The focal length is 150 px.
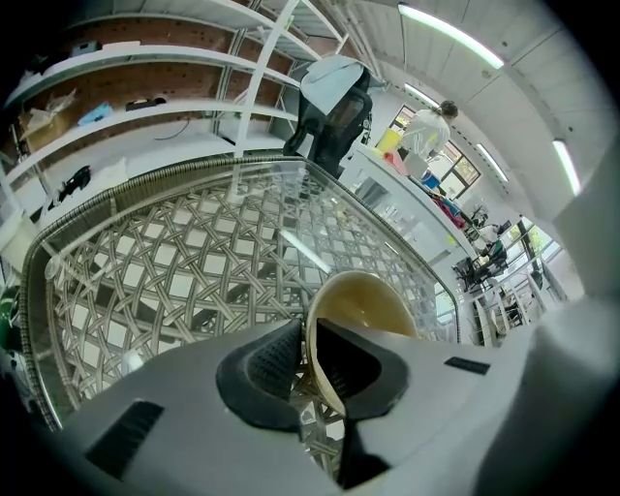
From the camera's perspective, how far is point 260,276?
15.7 cm

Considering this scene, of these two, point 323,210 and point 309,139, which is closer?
point 323,210

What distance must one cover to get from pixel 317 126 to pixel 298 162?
0.66 meters

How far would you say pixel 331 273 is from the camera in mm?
205

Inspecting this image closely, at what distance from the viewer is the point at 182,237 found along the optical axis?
0.14 metres

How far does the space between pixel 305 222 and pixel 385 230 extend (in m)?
0.23

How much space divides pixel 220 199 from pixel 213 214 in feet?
0.12

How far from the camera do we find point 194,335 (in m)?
0.10

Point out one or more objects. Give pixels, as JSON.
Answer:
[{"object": "bowl", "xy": [364, 304]}]

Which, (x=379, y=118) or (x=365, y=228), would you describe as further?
(x=379, y=118)

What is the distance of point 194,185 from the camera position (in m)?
0.19

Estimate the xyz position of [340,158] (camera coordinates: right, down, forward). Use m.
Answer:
(0.204, -0.626, 0.918)

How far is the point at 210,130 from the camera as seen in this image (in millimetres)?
1296

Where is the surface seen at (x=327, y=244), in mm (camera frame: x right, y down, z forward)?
(27, -5, 238)

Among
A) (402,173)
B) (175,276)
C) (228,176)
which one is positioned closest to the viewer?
(175,276)

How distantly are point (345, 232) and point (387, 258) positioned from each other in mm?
110

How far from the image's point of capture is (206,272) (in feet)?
0.43

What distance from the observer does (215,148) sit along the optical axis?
3.715 ft
